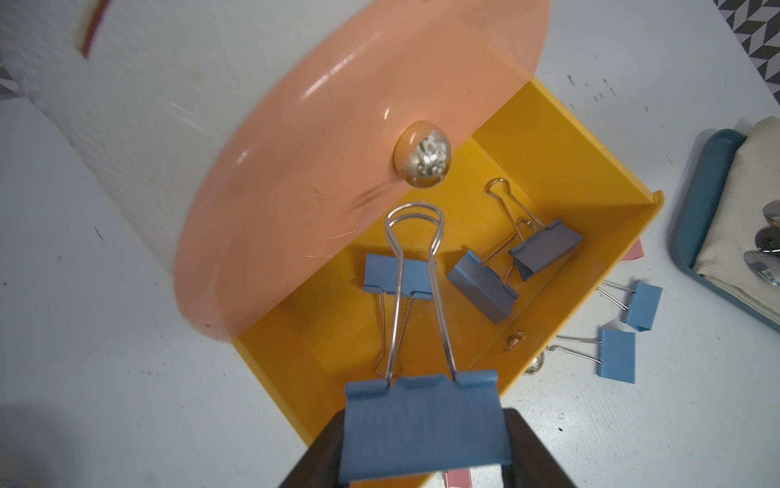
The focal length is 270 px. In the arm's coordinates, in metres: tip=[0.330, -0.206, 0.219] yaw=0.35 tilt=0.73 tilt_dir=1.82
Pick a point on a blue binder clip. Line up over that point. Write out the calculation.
Blue binder clip: pixel (422, 425)
Spot straight below the gripper: (414, 416)
Gap right in the picture ≈ 0.003 m
Gap up in the picture ≈ -0.001 m
Picture right, in the arm's axes = (cos(yaw), sin(yaw)) = (cos(0.35), sin(0.35)) = (0.939, 0.343)
Picture up, in the arm's axes = (-sin(yaw), cos(yaw)) = (-0.343, 0.939)
Move = gap right × picture right + gap up × picture up = 0.003 × (0.939, 0.343) + (-0.001) × (-0.343, 0.939) = (0.003, 0.000) m
Goal = tip + move = (0.330, -0.206) + (0.003, 0.000) = (0.333, -0.206) m
Distance to move = √(0.003² + 0.000²) = 0.003 m
Lined up already (within 0.02 m)? 0.003 < 0.02, so yes
